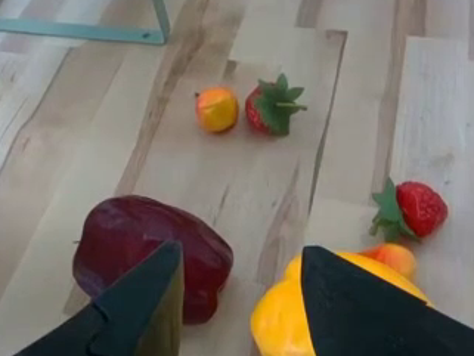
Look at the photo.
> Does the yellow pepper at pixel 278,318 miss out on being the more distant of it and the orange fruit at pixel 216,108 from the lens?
yes
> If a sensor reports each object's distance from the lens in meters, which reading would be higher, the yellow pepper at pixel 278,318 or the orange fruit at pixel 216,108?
the orange fruit
